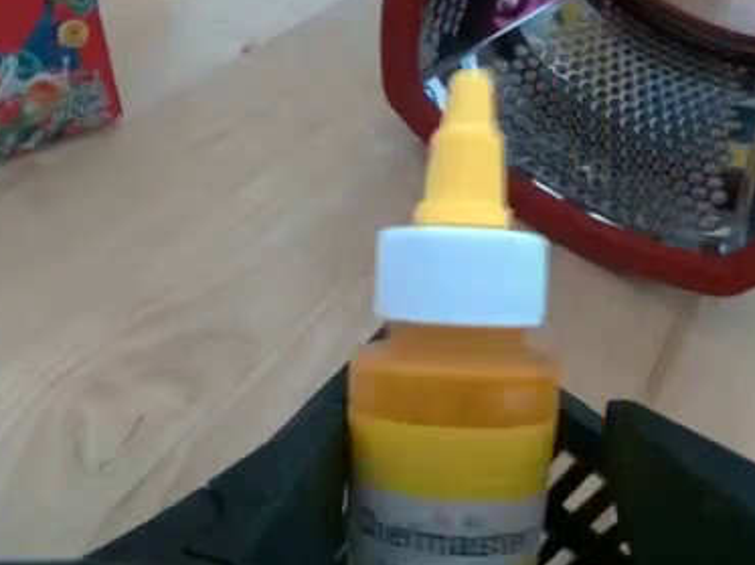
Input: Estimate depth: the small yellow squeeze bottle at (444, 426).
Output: It's about 0.089 meters away.
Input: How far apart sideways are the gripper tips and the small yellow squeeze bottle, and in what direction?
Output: Roughly 0.006 meters left for the small yellow squeeze bottle.
